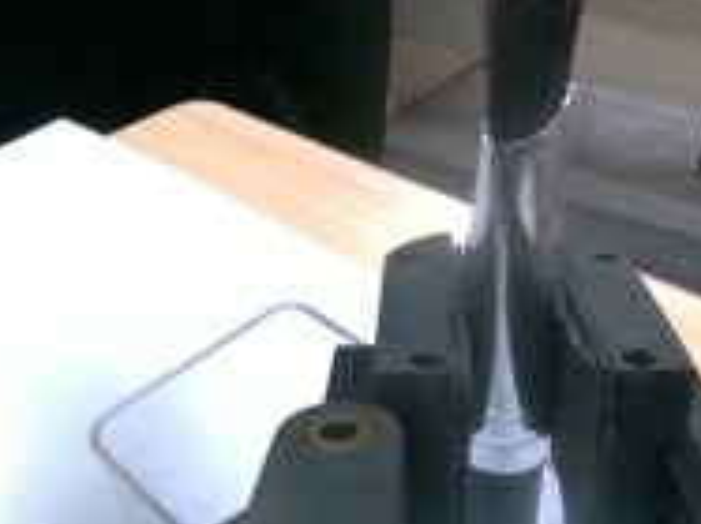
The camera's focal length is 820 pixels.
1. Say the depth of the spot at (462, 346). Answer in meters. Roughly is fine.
Somewhere near 0.08 m.
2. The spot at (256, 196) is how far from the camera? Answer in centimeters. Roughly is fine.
Around 49 cm.
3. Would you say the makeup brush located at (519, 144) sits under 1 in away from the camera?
no
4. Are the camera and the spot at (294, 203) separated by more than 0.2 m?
yes
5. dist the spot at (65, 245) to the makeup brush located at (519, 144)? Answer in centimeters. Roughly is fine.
Close to 38 cm.
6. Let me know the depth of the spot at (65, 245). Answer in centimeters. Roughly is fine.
It's about 42 cm away.
